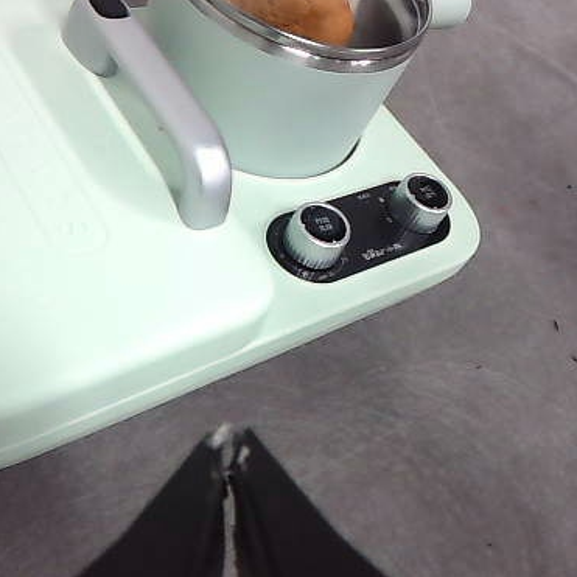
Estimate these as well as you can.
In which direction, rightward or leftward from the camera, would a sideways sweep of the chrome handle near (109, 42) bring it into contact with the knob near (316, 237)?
rightward
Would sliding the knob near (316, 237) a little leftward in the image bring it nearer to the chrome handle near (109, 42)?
yes
